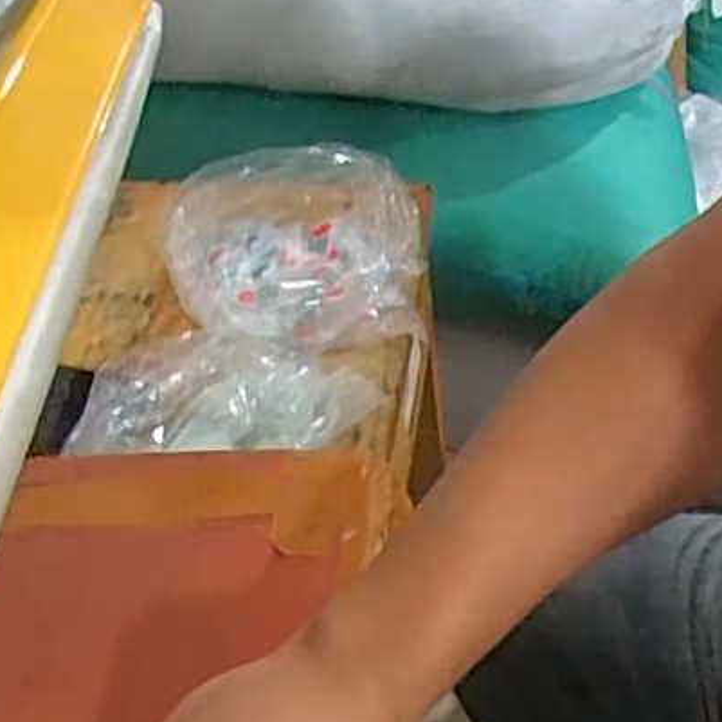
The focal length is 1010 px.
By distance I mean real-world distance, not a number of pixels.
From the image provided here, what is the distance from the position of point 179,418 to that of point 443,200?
1.879 ft

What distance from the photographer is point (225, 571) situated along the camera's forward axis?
0.50 m

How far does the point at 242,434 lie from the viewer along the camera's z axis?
0.71m

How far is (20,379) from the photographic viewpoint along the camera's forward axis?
239 mm

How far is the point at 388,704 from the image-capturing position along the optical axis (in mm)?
386

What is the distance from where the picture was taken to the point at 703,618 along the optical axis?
57.4 centimetres

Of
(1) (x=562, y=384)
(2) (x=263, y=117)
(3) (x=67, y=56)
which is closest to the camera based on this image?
(3) (x=67, y=56)

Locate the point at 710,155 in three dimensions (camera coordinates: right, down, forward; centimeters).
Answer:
(70.3, -41.3, 199.7)

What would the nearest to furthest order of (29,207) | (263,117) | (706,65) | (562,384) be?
(29,207)
(562,384)
(263,117)
(706,65)

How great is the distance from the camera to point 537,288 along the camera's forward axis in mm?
1269

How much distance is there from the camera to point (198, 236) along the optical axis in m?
0.83

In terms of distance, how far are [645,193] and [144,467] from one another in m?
0.91

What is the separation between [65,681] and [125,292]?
0.45 m

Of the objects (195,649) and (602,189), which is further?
(602,189)

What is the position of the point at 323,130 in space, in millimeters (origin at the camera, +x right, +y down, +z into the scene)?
(-46, -282, 1224)

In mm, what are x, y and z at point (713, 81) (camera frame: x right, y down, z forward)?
(685, -541, 1915)

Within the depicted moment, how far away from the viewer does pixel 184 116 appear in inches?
46.92

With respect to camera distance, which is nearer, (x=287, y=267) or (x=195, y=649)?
(x=195, y=649)

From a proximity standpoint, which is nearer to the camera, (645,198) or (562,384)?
(562,384)

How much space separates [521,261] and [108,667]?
86.6 cm

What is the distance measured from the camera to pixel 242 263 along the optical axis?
831mm

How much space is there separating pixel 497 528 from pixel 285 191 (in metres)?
0.50

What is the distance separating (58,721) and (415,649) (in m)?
0.17
